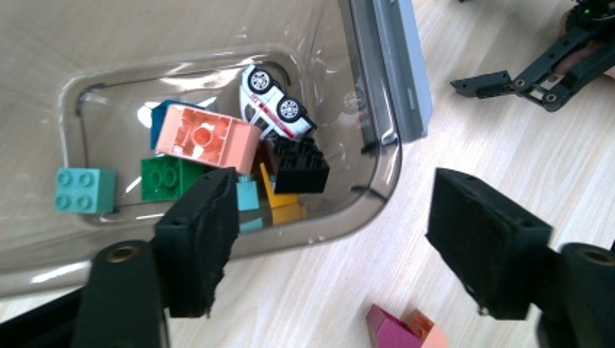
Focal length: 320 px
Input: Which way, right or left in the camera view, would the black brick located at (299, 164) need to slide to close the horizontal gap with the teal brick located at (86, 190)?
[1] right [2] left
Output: 2
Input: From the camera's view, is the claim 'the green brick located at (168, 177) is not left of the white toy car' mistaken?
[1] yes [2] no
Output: 1
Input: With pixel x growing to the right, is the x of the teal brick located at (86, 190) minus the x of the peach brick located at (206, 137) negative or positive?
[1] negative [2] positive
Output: 1
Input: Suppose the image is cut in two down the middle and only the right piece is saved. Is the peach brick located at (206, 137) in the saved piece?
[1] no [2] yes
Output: 1
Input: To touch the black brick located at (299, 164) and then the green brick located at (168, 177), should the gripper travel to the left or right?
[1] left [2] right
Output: 1
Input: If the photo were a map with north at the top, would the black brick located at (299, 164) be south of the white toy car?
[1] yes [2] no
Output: 1
